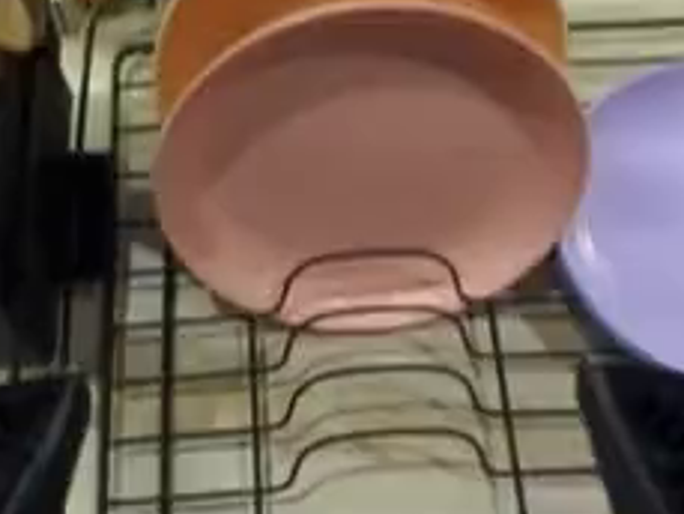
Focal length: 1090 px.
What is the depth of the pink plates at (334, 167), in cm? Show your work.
Physical size ~ 17.4 cm
Edge pixels: (156, 167), (586, 167)
Size in the image = 586 - 156 = 430 px
Distance from the camera = focal length * physical size / size in the image = 1090 * 17.4 / 430 = 44.1 cm
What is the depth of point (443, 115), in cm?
43.9
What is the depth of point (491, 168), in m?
0.46
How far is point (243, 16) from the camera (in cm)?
44.1
